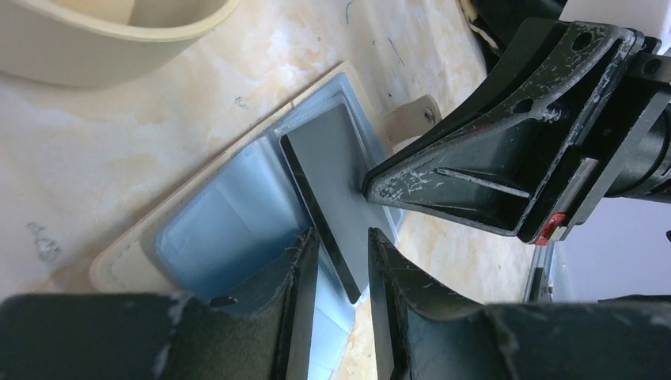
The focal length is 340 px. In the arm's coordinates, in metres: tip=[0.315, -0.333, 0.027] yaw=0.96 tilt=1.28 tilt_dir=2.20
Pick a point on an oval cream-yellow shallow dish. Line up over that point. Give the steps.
Oval cream-yellow shallow dish: pixel (75, 43)
Going straight down, the gripper lands at: (318, 237)
Offset right in the picture ≈ -0.103 m
Offset up in the picture ≈ 0.025 m
Picture right, in the arm's axes = (cos(yaw), sin(yaw)) = (cos(0.96), sin(0.96)) = (0.574, 0.819)
Picture up, in the arm's axes = (-sin(yaw), cos(yaw)) = (-0.819, 0.574)
Move = offset right × picture right + offset up × picture up = -0.103 × (0.574, 0.819) + 0.025 × (-0.819, 0.574) = (-0.080, -0.070) m
Target = tip + move = (0.315, -0.333) + (-0.080, -0.070) = (0.235, -0.403) m
Distance to move = √((-0.080)² + (-0.070)²) = 0.106 m
Lined up before moving (within 0.02 m)? 0.106 ≥ 0.02, so no
